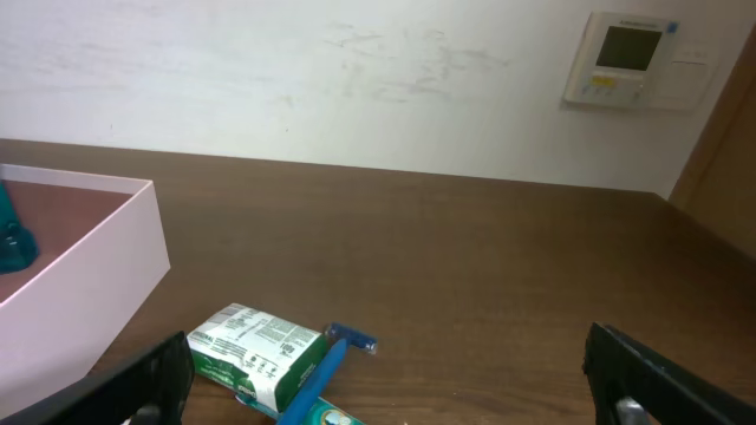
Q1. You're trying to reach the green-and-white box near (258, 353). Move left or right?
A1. left

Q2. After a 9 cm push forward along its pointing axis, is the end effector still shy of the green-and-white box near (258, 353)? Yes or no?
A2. Yes.

